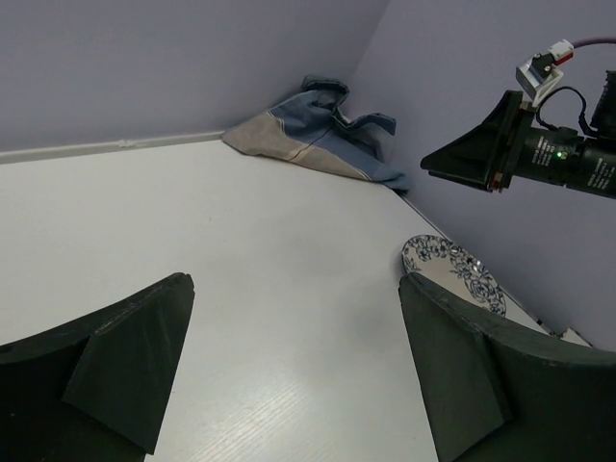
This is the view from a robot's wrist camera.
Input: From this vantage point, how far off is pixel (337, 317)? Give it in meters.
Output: Maybe 0.55 meters.
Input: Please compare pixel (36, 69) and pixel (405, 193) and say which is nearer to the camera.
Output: Pixel (36, 69) is nearer the lens.
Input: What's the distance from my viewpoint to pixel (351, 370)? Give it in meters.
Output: 0.50 meters or so.
